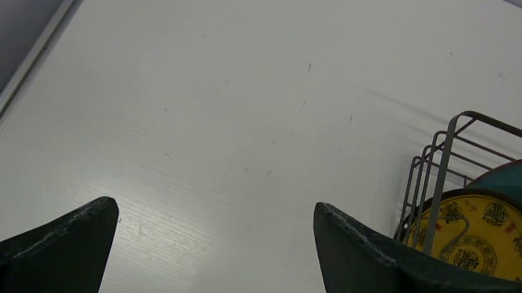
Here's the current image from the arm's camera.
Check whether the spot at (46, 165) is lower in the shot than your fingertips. No.
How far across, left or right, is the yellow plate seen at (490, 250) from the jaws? Right by 25.6 cm.
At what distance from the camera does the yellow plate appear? 34.4 cm.
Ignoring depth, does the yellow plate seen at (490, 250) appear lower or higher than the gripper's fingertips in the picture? Lower.
